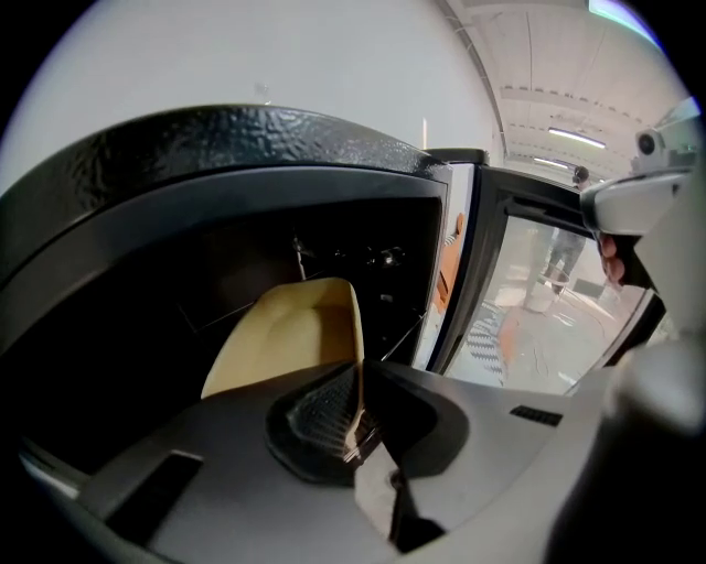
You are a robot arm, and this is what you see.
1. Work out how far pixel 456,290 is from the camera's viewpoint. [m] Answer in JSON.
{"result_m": 0.176}
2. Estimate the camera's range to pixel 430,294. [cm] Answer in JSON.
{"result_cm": 20.5}
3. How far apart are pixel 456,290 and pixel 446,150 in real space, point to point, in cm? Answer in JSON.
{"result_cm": 14.9}
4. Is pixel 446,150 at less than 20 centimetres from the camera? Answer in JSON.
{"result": true}
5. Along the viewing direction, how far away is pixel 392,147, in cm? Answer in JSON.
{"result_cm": 8.2}
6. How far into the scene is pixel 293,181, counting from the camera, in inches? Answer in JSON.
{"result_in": 2.0}
